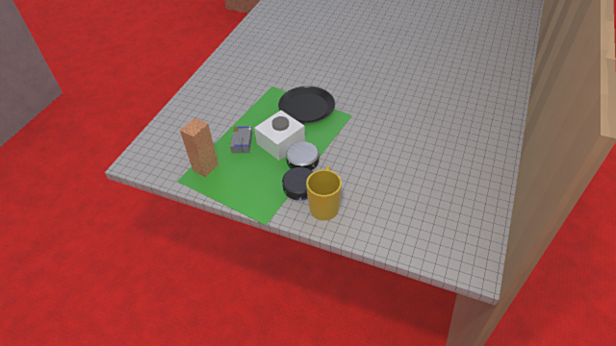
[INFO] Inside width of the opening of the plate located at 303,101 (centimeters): 16
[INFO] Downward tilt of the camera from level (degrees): 49
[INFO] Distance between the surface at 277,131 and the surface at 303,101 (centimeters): 20
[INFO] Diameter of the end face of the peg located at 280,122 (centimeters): 5
